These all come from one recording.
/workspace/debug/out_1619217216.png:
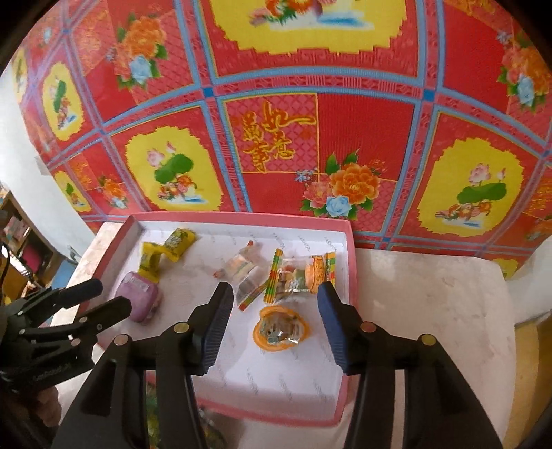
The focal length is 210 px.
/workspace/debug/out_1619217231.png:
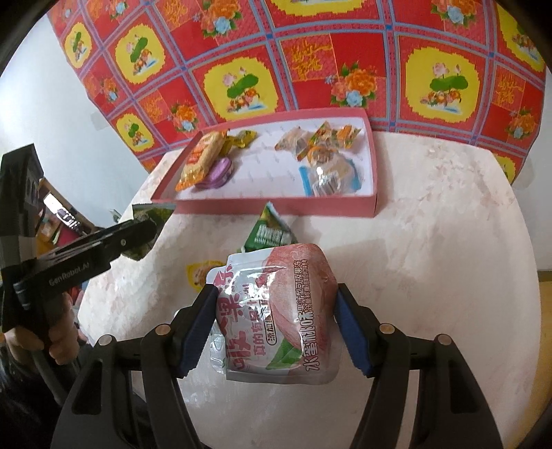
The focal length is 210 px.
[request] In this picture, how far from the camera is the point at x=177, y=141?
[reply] 15.1 in
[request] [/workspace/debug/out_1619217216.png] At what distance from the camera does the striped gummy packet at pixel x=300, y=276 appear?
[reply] 6.6 in
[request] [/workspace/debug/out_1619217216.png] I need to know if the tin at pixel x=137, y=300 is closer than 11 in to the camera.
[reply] Yes
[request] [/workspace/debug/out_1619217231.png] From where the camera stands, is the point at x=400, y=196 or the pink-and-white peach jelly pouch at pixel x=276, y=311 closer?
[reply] The pink-and-white peach jelly pouch at pixel x=276, y=311
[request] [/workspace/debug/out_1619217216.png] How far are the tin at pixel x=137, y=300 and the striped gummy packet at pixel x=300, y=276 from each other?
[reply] 6.4 in
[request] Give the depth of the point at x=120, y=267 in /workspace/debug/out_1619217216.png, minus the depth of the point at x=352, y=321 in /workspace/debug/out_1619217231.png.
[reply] 5.6 in
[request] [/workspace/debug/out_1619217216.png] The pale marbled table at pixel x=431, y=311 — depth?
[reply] 5.8 in
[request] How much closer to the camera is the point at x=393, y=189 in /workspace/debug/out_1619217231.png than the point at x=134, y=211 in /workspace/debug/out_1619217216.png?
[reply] 2.3 in
